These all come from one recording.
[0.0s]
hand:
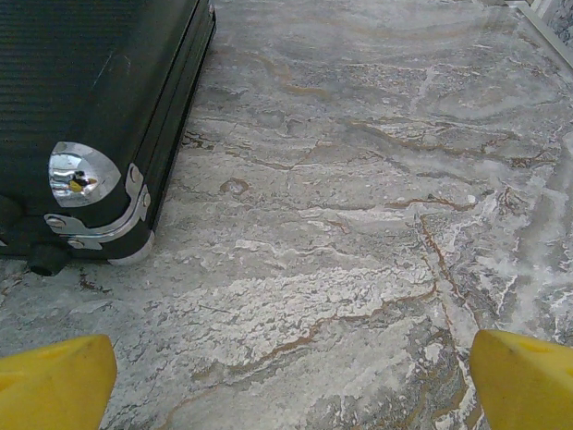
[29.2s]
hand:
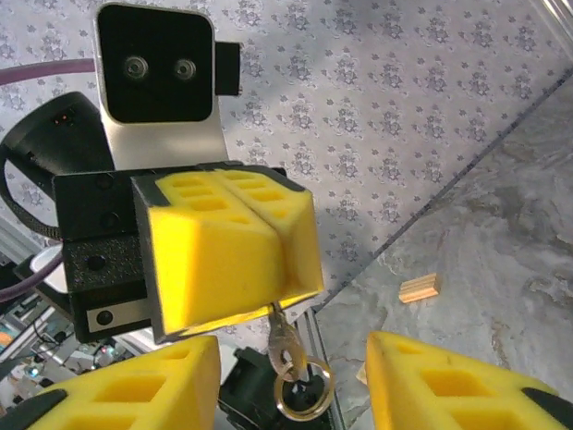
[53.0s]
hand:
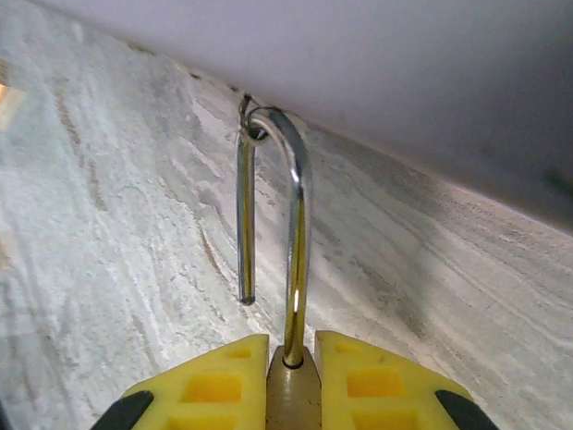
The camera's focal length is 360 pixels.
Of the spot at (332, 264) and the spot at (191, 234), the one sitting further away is the spot at (191, 234).
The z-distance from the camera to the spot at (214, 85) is 14.4 centimeters.
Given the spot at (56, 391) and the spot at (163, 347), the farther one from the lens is the spot at (56, 391).
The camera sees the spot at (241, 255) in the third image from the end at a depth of 16.8 centimeters.
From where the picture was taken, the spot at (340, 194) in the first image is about 18.9 centimeters away.
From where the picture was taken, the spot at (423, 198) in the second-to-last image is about 72.7 centimeters away.
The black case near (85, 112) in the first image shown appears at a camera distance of 12.5 centimeters.
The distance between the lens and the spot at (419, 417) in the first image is 12.9 centimeters.
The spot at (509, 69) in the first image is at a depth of 25.6 centimeters.
